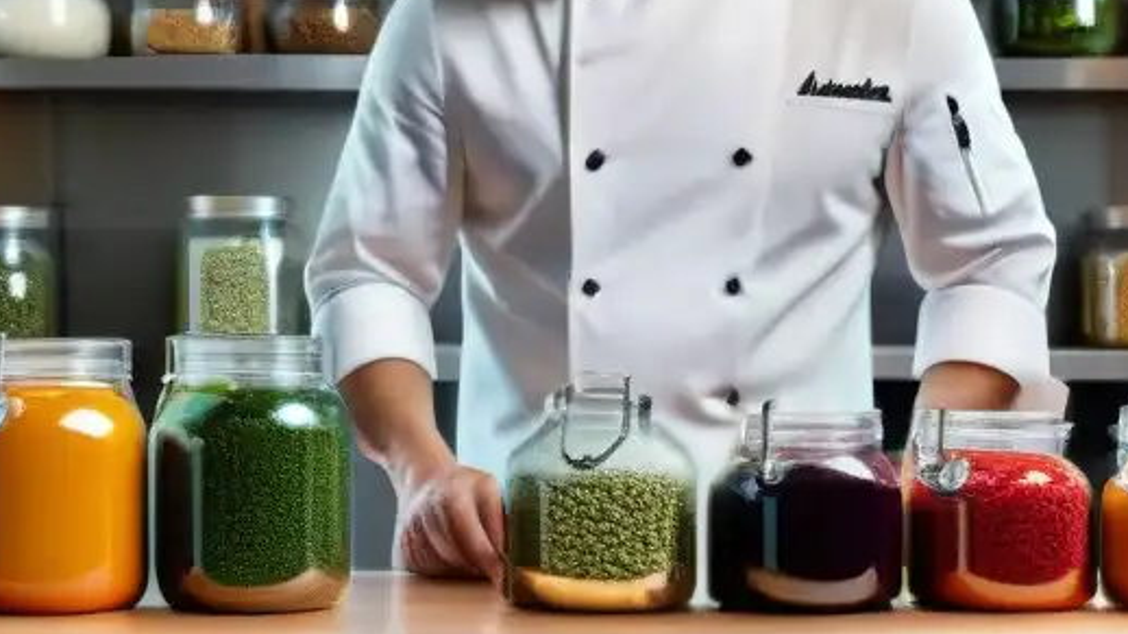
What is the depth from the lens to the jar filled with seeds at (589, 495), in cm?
127.6
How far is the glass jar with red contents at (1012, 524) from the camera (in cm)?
129.9
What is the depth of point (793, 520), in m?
1.285
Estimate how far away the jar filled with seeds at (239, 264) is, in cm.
292.4
